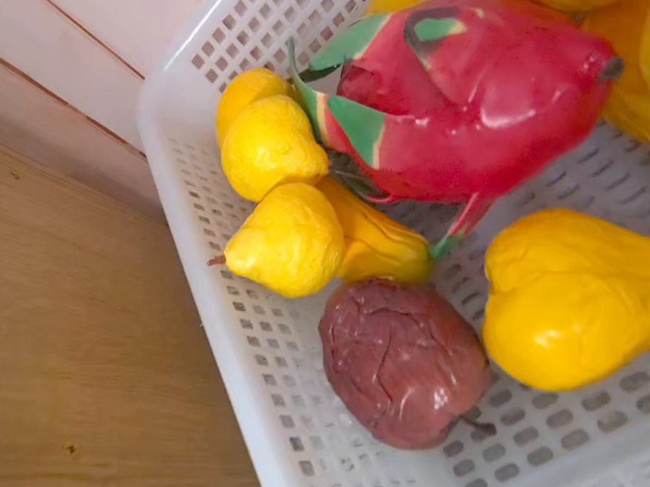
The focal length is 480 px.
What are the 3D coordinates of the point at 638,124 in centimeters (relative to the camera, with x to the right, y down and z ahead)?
(12.1, -4.3, 24.3)

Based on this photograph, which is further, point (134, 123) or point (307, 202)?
point (134, 123)

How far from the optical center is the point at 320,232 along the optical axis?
9.84 inches

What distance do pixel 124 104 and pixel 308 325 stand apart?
235mm

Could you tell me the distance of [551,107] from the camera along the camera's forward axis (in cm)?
21.9

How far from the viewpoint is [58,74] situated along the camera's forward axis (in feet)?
1.10

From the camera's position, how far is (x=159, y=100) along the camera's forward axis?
333mm

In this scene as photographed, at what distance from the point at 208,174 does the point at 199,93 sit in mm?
63

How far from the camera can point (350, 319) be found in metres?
0.24

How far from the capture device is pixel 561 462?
9.43 inches

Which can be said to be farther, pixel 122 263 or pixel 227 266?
pixel 122 263

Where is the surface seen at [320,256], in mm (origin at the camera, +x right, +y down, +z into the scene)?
(-5, 7, 250)

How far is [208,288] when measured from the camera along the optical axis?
24.1 centimetres

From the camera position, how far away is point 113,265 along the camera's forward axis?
299 millimetres

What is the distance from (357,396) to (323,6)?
251 millimetres

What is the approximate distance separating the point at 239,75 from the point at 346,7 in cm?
8.7

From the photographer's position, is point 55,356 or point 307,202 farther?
point 307,202

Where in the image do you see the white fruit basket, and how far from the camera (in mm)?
[289,477], 191 mm
